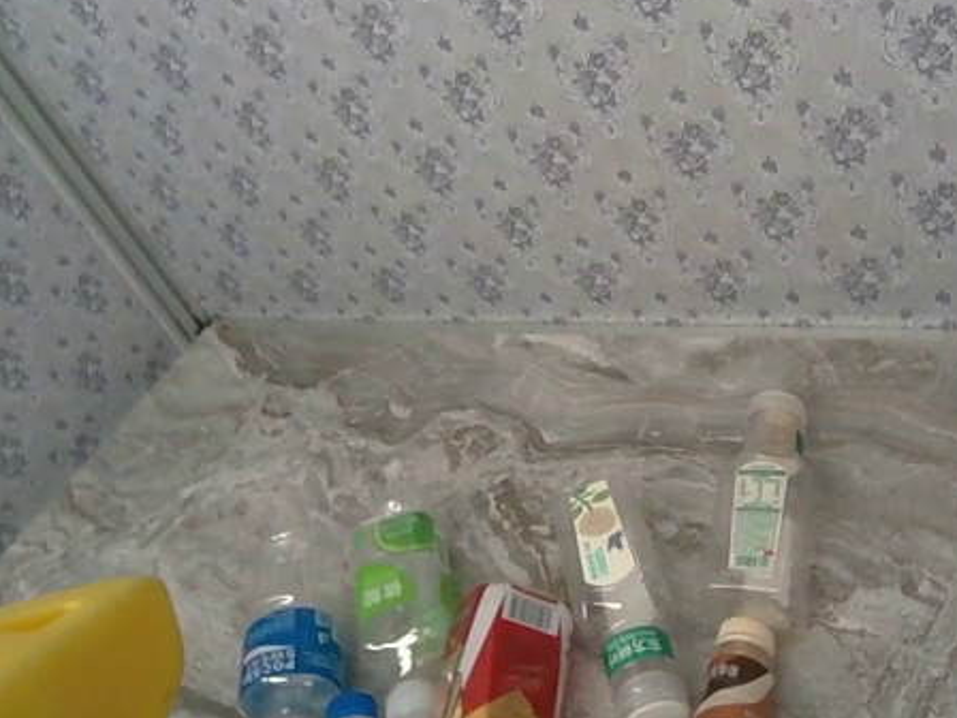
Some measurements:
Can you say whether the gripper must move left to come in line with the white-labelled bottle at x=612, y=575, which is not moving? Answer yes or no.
No.
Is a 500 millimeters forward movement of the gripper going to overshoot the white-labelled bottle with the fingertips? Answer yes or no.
Yes.
